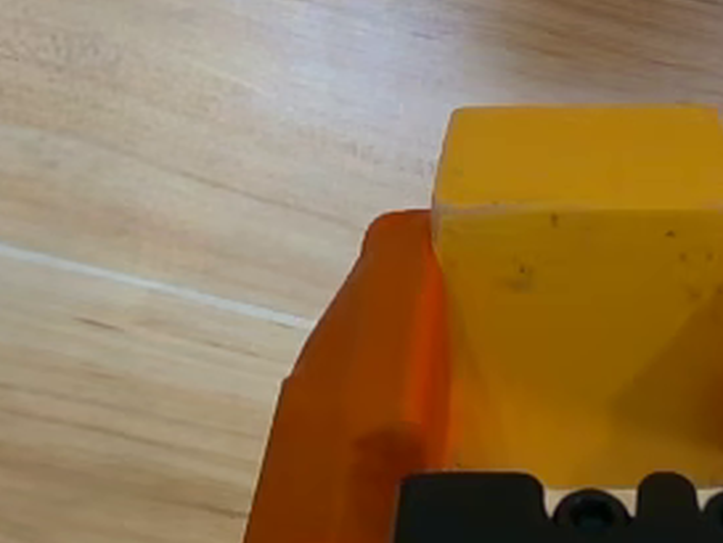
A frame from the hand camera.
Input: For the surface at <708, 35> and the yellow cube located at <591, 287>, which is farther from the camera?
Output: the surface at <708, 35>
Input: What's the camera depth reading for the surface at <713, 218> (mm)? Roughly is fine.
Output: roughly 119 mm
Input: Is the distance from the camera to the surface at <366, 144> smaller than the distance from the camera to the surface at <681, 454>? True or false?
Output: false
